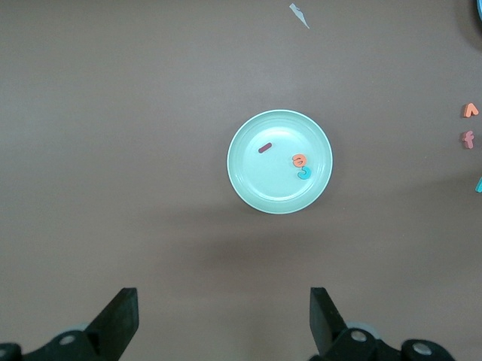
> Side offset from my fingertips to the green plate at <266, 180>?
right: 0.056m
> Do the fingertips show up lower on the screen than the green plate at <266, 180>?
yes
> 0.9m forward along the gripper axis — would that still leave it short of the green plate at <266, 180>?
no
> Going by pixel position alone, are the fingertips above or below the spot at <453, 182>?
below
